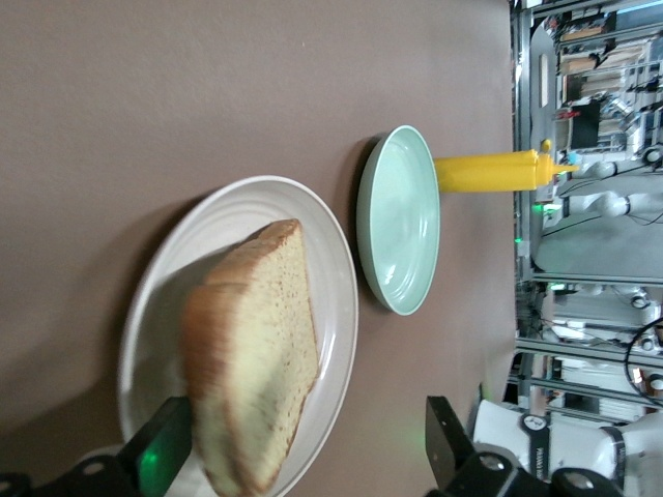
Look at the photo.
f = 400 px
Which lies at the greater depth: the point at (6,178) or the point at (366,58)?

the point at (366,58)

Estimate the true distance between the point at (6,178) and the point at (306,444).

24.4 centimeters

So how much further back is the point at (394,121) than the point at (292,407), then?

23.9 centimeters

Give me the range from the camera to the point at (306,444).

29.3 centimeters

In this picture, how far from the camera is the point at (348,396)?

38.1 centimeters

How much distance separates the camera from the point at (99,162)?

17.8 centimeters

